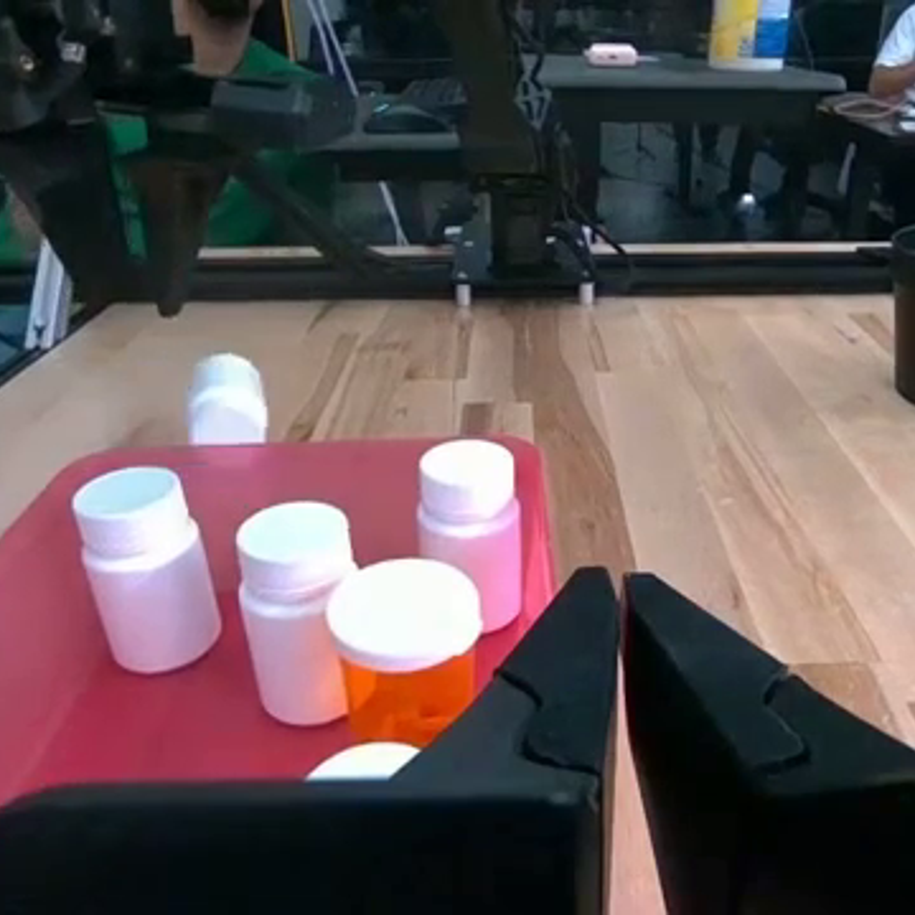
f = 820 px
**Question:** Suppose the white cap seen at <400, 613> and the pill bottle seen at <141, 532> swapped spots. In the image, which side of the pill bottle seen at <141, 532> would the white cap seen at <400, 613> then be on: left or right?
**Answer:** left

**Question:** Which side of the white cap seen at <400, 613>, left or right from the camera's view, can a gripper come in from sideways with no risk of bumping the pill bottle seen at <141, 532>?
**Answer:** right

